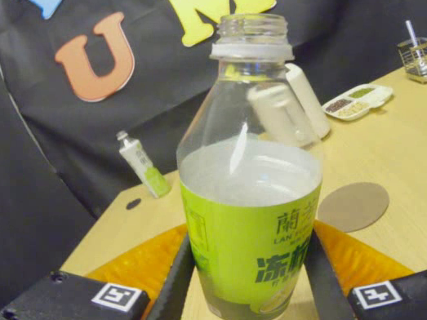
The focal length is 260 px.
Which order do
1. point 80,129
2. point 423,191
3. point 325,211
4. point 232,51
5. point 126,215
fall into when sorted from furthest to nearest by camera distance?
point 80,129 > point 126,215 > point 325,211 > point 423,191 > point 232,51

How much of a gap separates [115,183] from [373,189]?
2.778 feet

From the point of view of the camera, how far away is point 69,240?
2.617ft

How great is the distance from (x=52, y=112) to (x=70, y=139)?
130 mm

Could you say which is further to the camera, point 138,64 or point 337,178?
point 138,64

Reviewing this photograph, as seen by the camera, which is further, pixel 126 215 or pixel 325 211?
pixel 126 215

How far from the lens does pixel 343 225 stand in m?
0.28

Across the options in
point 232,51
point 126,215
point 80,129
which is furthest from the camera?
point 80,129

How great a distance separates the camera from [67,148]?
0.86 m

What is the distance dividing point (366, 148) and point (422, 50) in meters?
0.35

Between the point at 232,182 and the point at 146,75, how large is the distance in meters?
0.79

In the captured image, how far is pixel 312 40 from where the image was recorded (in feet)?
2.23

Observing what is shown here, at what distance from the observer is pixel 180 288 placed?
102 mm

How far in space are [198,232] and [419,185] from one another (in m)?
0.28

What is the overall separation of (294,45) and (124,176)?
761 mm

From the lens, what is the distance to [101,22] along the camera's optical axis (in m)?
0.72

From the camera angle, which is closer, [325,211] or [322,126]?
[325,211]

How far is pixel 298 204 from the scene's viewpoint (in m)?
0.09

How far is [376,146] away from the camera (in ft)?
1.26

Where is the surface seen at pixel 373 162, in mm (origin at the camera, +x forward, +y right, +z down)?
(346, 239, 13)

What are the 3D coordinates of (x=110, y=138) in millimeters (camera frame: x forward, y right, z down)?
(854, -355, -72)

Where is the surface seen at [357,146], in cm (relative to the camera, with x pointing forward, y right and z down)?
(41.8, 25.3, -2.2)

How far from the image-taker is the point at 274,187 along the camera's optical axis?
9.1cm
